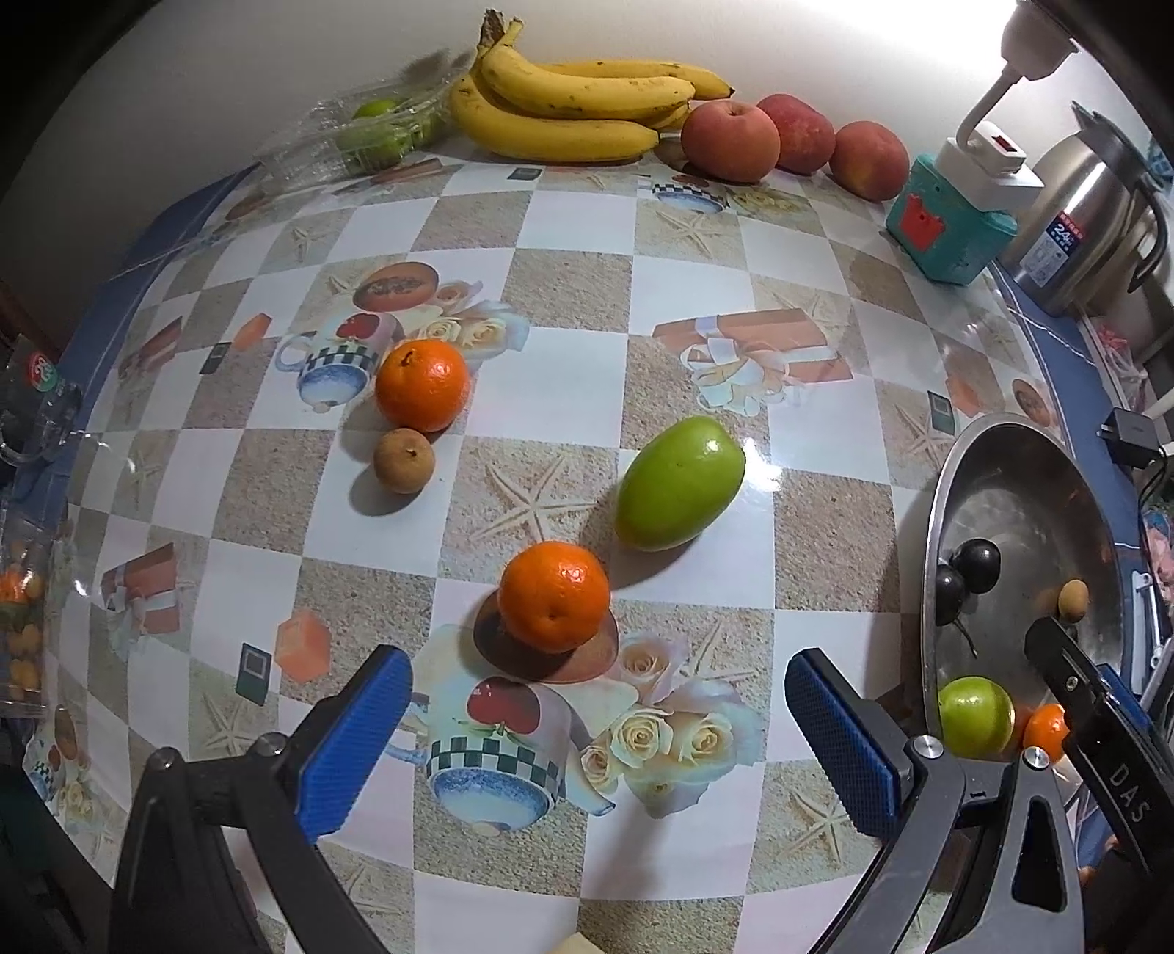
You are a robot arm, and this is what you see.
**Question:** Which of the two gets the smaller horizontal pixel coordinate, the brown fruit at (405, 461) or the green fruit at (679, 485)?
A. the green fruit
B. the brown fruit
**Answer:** B

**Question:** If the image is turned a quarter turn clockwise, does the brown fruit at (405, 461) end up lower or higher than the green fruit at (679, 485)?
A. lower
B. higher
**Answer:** B

